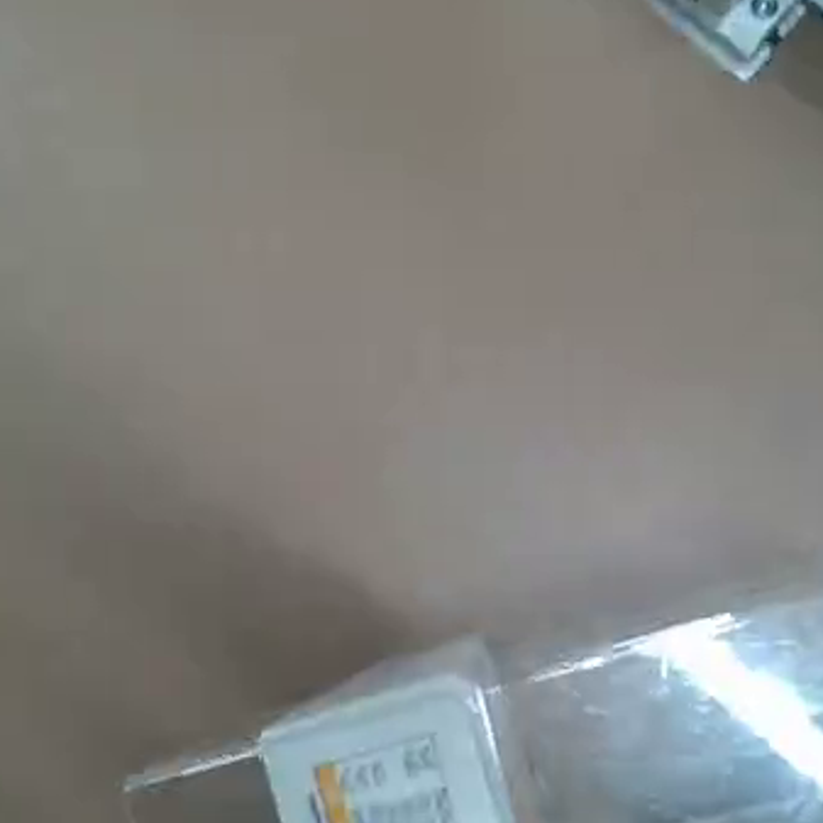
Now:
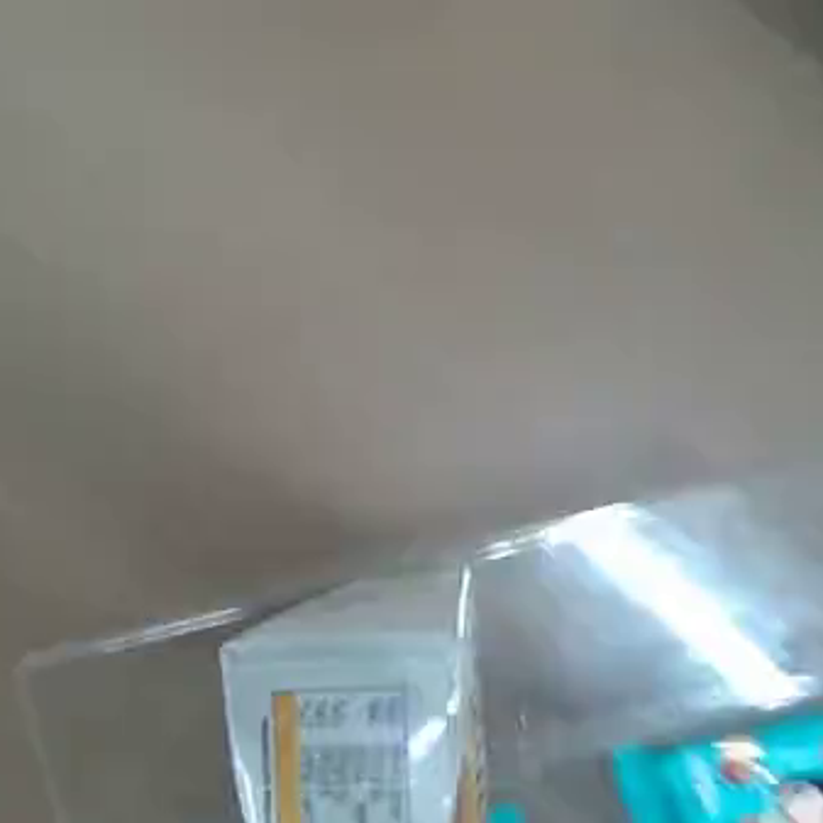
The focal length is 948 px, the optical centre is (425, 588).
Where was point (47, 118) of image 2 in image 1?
[128, 231]
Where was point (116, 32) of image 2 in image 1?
[195, 150]
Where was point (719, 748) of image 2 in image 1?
out of view
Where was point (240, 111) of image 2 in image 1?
[316, 219]
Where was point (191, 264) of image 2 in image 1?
[269, 368]
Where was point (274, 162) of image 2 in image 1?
[350, 267]
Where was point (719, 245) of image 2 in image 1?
[791, 336]
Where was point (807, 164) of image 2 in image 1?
out of view
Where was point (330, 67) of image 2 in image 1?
[403, 176]
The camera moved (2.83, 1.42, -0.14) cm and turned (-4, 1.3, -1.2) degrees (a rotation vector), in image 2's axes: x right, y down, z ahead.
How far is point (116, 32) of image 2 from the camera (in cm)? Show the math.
Match in image 1: (195, 150)
Lens distortion: small
Corrected for the turn = (195, 150) rotated by (4, -1.3, 1.2) degrees = (174, 59)
Parallax in x = 174 - 116 = 58 px
Pixels from centre = 174 - 425 = -251 px
Depth = (focal length * move right - pixels from centre * move ahead) / parallax = (948 * 2.83 - (-251) * (-0.14)) / 58 = (2682.84 - 35.14) / 58 = 2647.7 / 58 = 45.6 cm
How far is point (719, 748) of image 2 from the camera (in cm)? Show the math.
Match in image 1: out of view, so can't triangulate
Depth ≈ 33.0 cm
